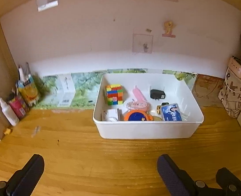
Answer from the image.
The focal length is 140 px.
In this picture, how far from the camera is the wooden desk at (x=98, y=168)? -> 312 mm
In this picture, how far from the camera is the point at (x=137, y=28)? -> 411 mm
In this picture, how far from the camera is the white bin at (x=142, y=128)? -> 340 mm
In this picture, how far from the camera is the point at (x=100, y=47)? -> 454 mm
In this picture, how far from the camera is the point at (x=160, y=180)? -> 280 mm
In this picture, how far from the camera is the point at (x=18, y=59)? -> 459 mm
